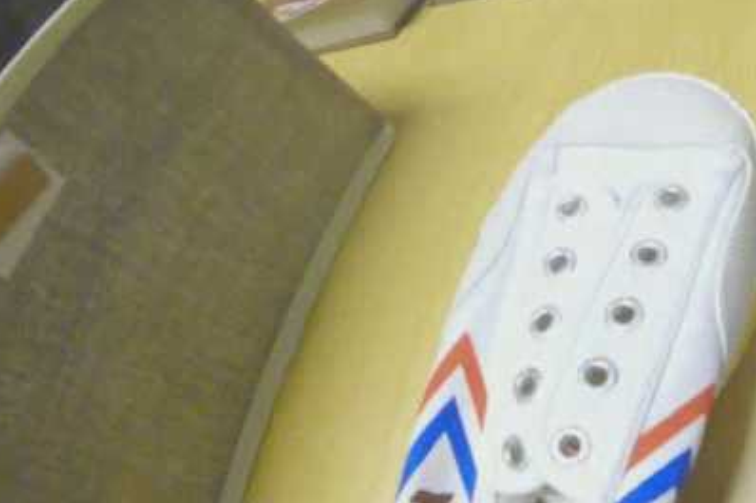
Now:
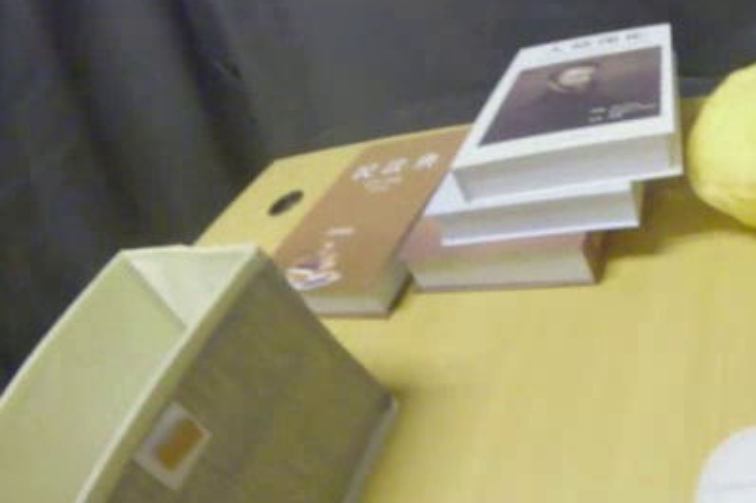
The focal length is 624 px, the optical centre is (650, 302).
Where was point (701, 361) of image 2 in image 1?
out of view
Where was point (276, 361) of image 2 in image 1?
[185, 62]
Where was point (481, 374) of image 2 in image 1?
[513, 81]
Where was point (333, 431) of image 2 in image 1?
[288, 168]
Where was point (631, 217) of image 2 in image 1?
out of view
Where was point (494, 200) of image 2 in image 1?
out of view
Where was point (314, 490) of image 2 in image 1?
[253, 264]
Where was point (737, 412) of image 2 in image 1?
out of view
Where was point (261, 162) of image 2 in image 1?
out of view
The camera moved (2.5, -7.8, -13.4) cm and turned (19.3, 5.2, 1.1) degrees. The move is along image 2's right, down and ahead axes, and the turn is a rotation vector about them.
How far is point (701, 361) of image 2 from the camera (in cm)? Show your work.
Match in image 1: out of view, so can't triangulate
Depth: about 39.9 cm
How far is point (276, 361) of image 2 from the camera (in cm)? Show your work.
Match in image 1: (185, 62)
Lens distortion: too large to triangulate
Depth: about 31.1 cm
